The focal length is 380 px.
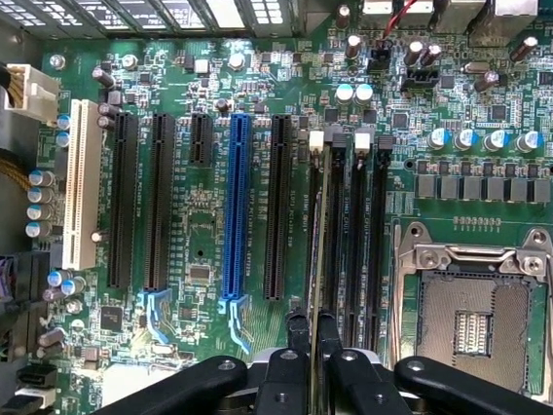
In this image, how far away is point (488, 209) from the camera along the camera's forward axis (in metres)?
0.180

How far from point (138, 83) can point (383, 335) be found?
7.06 inches

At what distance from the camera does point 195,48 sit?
20.2 centimetres

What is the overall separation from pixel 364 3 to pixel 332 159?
0.237 ft

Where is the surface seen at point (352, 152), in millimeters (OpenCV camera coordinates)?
(37, -27, 187)

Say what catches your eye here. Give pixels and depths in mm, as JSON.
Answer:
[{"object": "motherboard", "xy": [193, 243], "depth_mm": 198}, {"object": "processor socket", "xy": [475, 320], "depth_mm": 177}, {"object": "thin green ram", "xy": [313, 262], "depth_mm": 186}]

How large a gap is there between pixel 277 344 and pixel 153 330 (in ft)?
0.201

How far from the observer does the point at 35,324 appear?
0.647 feet

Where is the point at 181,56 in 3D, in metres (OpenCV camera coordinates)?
(-0.050, -0.079, 0.202)

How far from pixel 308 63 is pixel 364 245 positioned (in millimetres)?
95

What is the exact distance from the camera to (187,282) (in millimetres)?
197

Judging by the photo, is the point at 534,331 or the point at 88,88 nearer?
the point at 534,331

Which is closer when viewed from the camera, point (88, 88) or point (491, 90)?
point (491, 90)

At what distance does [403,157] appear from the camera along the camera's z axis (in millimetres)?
186

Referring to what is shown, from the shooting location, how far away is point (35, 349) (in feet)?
0.647

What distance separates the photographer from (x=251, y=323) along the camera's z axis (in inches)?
7.55

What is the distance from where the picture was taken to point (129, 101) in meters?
0.203
